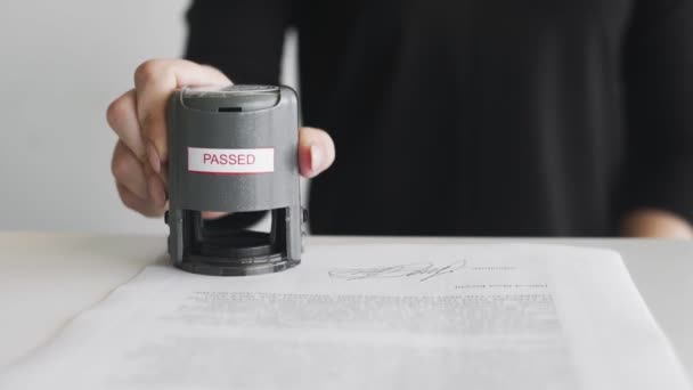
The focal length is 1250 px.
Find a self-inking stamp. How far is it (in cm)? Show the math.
Location: (233, 179)
Opposite edges: (233, 86), (235, 275)
Size in the image = sqrt((235 - 233)**2 + (275 - 86)**2) = 189 px
Real size ~ 8.1 cm
Depth = focal length * real size / size in the image = 1250 * 8.1 / 189 = 53.6 cm
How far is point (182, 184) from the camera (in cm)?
54.4
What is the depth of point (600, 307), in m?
0.492
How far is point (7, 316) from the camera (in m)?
0.500
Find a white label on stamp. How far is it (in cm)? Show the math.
Location: (230, 161)
Opposite edges: (188, 161), (274, 161)
Size in the image = 274 - 188 = 86 px
Real size ~ 3.6 cm
Depth = focal length * real size / size in the image = 1250 * 3.6 / 86 = 52.3 cm
